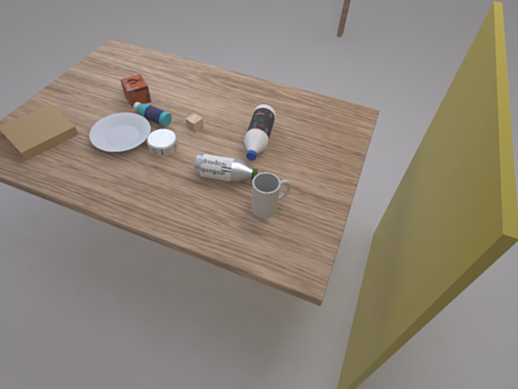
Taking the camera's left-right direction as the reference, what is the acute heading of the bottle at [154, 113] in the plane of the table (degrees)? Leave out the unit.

29

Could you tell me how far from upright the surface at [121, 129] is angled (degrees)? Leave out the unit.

89

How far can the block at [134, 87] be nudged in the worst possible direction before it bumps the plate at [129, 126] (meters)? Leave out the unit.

0.053

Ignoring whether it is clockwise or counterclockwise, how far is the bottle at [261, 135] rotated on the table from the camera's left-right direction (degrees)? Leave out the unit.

78

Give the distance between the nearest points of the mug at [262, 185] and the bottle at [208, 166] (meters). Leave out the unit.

0.044

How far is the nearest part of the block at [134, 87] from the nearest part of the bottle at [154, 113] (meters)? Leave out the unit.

0.024

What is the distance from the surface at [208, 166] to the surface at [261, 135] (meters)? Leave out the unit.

0.180

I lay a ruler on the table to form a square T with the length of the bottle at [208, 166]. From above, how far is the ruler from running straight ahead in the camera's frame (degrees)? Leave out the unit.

11

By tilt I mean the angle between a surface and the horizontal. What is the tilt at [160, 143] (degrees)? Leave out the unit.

3

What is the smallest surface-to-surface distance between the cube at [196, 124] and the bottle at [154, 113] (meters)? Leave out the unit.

0.054

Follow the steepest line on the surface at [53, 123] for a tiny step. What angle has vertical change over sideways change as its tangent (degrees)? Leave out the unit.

0

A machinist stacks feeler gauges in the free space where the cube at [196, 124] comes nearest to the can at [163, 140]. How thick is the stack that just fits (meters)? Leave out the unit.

0.061

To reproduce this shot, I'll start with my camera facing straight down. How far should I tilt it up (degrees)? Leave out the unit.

39

